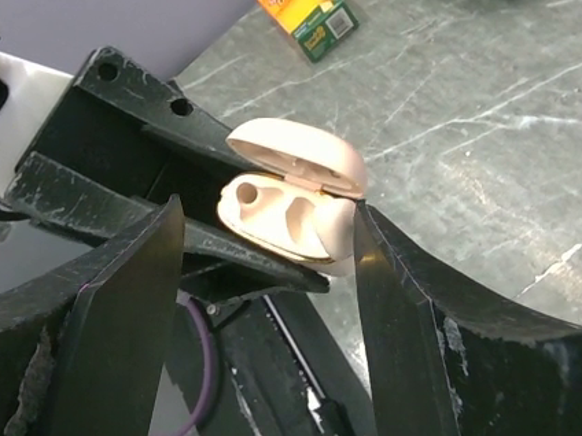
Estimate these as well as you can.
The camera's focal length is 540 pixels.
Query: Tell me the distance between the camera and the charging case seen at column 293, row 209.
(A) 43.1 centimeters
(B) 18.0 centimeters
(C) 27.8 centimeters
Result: B
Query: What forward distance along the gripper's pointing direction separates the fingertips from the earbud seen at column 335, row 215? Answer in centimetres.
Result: 1.0 centimeters
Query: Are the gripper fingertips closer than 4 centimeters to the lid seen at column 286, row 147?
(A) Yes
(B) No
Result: A
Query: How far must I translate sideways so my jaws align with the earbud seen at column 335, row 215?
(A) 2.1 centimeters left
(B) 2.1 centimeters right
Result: B
